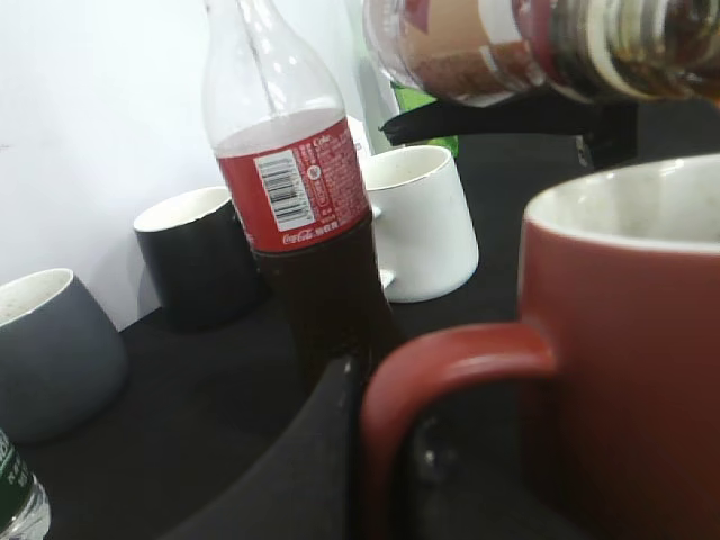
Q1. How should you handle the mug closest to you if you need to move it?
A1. Grip it firmly by the handle or rim and keep it upright while lifting.

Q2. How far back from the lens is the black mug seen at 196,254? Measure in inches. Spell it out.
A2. sixteen inches

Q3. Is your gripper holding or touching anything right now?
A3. Nothing that I can clearly see.

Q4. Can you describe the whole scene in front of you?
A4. I see several mugs in different colours on a dark surface, with a pale wall behind them. Among them stands a partly full plastic bottle of dark soda, and other bottles or jars are partly visible at the edges. The view is tilted, and one mug is very close to the camera.

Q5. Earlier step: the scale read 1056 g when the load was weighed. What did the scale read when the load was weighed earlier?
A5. 1056 g

